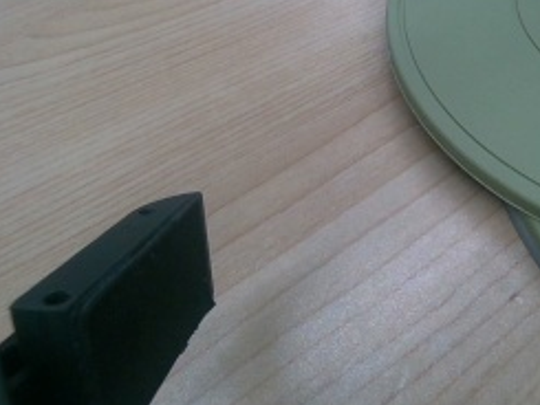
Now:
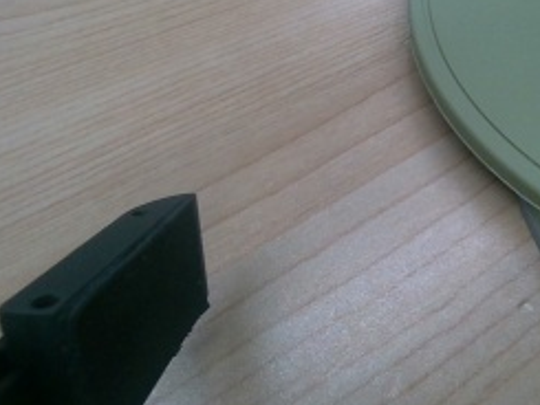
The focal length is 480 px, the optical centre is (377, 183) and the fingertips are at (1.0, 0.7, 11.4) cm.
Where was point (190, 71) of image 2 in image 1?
[199, 102]
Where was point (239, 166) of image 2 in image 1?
[250, 187]
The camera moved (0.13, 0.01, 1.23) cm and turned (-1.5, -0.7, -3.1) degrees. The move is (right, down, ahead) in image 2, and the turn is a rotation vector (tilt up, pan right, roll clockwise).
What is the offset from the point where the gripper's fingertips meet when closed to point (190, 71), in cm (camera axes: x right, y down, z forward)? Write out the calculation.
In image 1: (199, 102)
Lens distortion: small
With the camera's turn undone = (199, 102) rotated by (1.5, 0.7, 3.1) degrees = (210, 80)
Shift in x = 210 − 190 = 20 px
Pixels from centre = 210 − 377 = -167 px
Depth = (focal length × move right − pixels from centre × move ahead) ÷ shift = (480 × 0.13 − (-167) × 1.23) ÷ 20 = (62.4 − (-205.41)) ÷ 20 = 267.81 ÷ 20 = 13.4 cm
Right of the camera = (x − centre x) × depth ÷ focal length = (190 − 377) × 13.4 ÷ 480 = -5.2 cm
Down from the camera = (y − centre y) × depth ÷ focal length = (71 − 183) × 13.4 ÷ 480 = -3.1 cm
Offset = (right, down, depth) − fingertips = (-5.2, -3.1, 13.4) − (1.0, 0.7, 11.4) = (-6.2, -3.8, 2.0) cm
If I closed now, would that point be between the fingertips? no
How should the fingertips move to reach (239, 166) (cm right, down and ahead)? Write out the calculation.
In image 1: (250, 187)
Lens distortion: small
With the camera's turn undone = (250, 187) rotated by (1.5, 0.7, 3.1) degrees = (257, 168)
Shift in x = 257 − 239 = 18 px
Pixels from centre = 257 − 377 = -120 px
Depth = (focal length × move right − pixels from centre × move ahead) ÷ shift = (480 × 0.13 − (-120) × 1.23) ÷ 18 = (62.4 − (-147.6)) ÷ 18 = 210 ÷ 18 = 11.7 cm
Right of the camera = (x − centre x) × depth ÷ focal length = (239 − 377) × 11.7 ÷ 480 = -3.4 cm
Down from the camera = (y − centre y) × depth ÷ focal length = (166 − 183) × 11.7 ÷ 480 = -0.4 cm
Offset = (right, down, depth) − fingertips = (-3.4, -0.4, 11.7) − (1.0, 0.7, 11.4) = (-4.4, -1.1, 0.3) cm
If I closed now, would that point be between the fingertips? maybe
